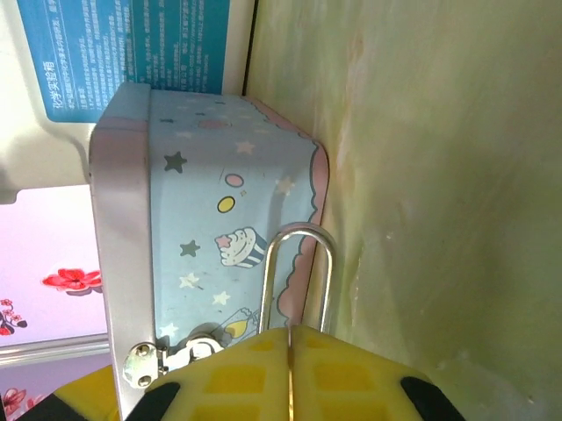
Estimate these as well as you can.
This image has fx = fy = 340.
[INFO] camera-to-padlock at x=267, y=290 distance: 4.6 inches
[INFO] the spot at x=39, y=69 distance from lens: 7.1 inches
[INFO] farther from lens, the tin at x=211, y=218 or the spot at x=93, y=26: the spot at x=93, y=26
